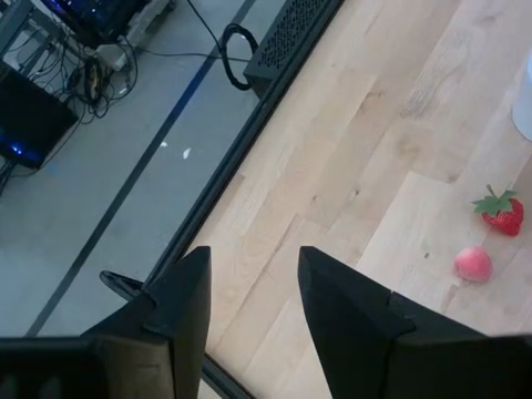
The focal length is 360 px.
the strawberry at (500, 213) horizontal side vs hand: right
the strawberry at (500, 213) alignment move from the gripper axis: right: 246 mm and down: 67 mm
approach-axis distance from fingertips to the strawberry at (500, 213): 213 mm
